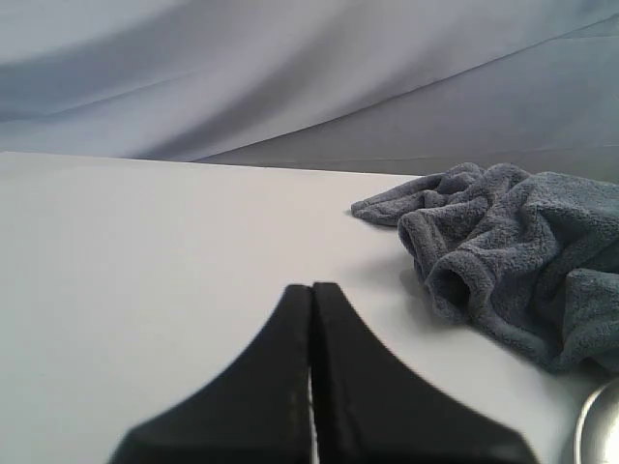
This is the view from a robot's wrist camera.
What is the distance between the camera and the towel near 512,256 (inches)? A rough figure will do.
The estimated depth of the towel near 512,256 from the camera is 14 inches.
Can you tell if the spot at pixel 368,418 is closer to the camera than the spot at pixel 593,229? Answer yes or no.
yes
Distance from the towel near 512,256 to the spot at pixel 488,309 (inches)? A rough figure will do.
The spot at pixel 488,309 and the towel near 512,256 sit about 2 inches from each other.
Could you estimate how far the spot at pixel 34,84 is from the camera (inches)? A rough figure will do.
The camera sees the spot at pixel 34,84 at a depth of 33 inches.
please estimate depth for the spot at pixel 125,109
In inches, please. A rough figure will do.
The distance between the camera and the spot at pixel 125,109 comes out to 36 inches.
